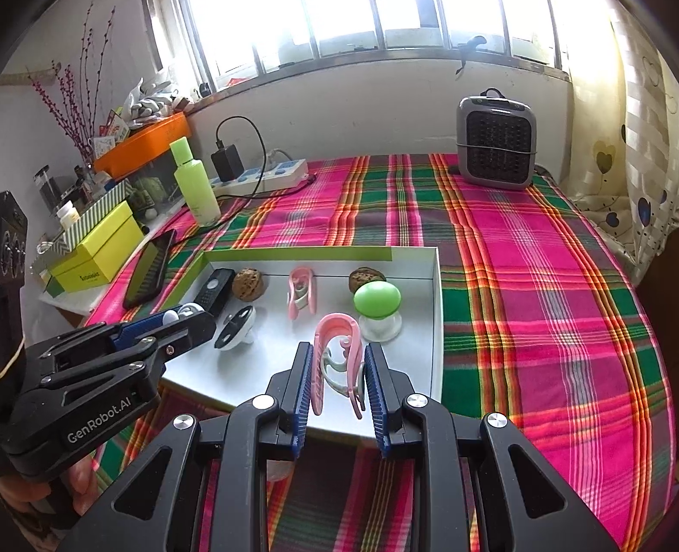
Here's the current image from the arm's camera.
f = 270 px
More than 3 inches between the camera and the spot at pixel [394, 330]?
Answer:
Yes
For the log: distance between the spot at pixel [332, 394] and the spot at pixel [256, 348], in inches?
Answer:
About 3.0 inches
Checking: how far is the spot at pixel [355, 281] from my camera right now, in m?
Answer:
About 0.208 metres
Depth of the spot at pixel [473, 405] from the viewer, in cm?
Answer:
About 13.9 centimetres
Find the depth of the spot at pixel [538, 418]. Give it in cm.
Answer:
About 11.7 centimetres
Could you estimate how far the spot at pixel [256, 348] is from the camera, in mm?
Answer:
About 203 millimetres
